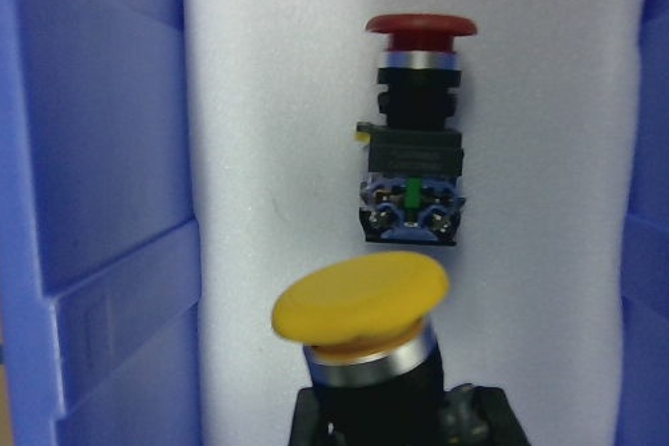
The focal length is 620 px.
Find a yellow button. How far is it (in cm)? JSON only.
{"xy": [365, 299], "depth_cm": 13.8}
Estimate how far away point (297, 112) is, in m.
0.239
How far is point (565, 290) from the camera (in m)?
0.246
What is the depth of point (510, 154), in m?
0.240
